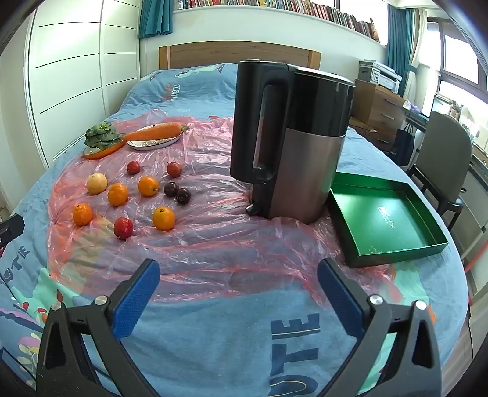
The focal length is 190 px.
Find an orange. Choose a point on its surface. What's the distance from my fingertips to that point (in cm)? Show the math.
Where the fingertips would meet: at (239, 256), depth ≈ 12.9 cm
Orange: at (163, 216), depth ≈ 27.1 cm
Forward = object depth - fingertip depth = 27.1 - 12.9 = 14.2 cm
Right of the fingertips ≈ -11.5 cm
Down from the fingertips ≈ -1.8 cm
Straight-line distance = √(forward² + right² + down²) = √(14.2² + (-11.5)² + (-1.8)²) = 18.4 cm
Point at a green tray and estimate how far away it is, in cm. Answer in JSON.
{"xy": [383, 223], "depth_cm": 29.4}
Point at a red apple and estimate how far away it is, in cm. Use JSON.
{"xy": [122, 226], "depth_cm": 25.2}
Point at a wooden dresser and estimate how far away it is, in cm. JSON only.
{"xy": [377, 113], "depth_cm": 123.6}
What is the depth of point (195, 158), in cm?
41.5
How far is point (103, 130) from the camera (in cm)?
46.1
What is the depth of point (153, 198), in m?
0.329
